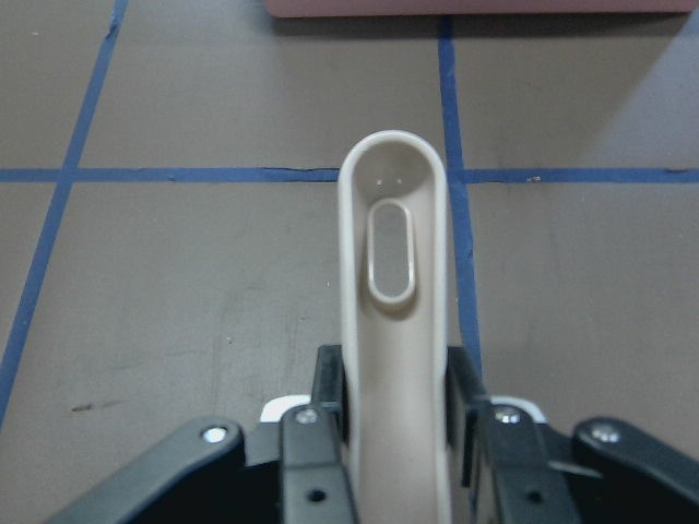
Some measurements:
Query: Pick the nearer of the spot at pixel column 96, row 435 and the spot at pixel column 52, row 251.
Result: The spot at pixel column 96, row 435, by the look of it.
Query: At what distance from the camera does the spot at pixel column 130, row 240 appear? No need to be exact.
Result: Approximately 29 centimetres.
Query: Which is more close to camera, the spot at pixel column 606, row 229 or the spot at pixel column 399, row 191?
Result: The spot at pixel column 399, row 191 is closest.
